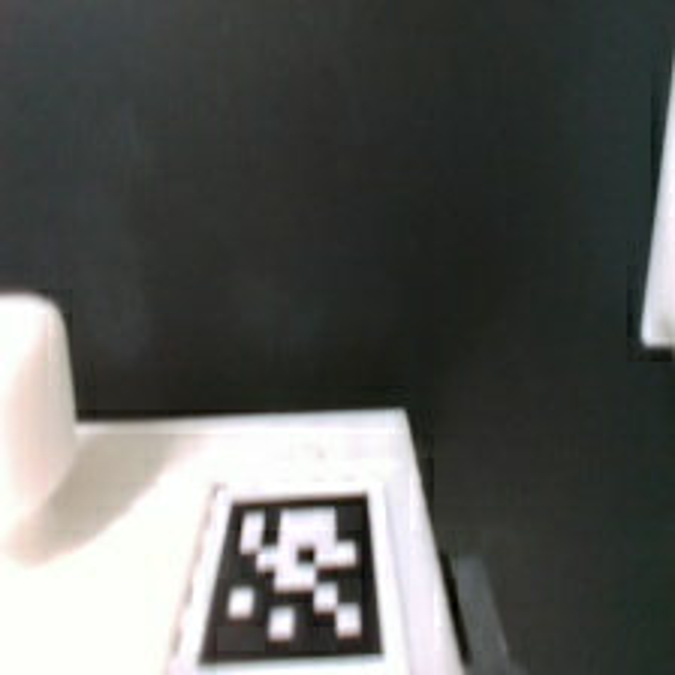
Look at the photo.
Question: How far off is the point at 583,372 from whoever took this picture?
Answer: Around 103 mm.

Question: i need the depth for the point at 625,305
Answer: Around 101 mm.

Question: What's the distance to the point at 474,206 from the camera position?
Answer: Around 96 mm.

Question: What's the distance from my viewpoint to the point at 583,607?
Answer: Around 112 mm.

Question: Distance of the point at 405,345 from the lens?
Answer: Around 99 mm.

